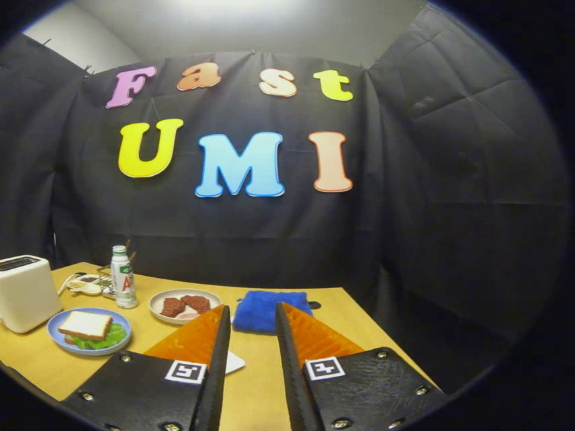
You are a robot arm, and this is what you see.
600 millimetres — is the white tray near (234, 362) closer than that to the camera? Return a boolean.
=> true
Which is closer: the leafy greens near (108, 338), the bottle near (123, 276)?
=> In this photo, of the leafy greens near (108, 338) and the bottle near (123, 276), the one closer to the camera is the leafy greens.
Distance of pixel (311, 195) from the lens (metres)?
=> Along the camera's viewing axis, pixel (311, 195) is 0.845 metres out.
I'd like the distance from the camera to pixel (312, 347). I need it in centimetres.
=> Along the camera's viewing axis, pixel (312, 347) is 8.7 centimetres out.
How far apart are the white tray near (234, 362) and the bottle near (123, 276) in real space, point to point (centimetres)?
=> The actual distance between the white tray near (234, 362) and the bottle near (123, 276) is close to 37.3 centimetres.
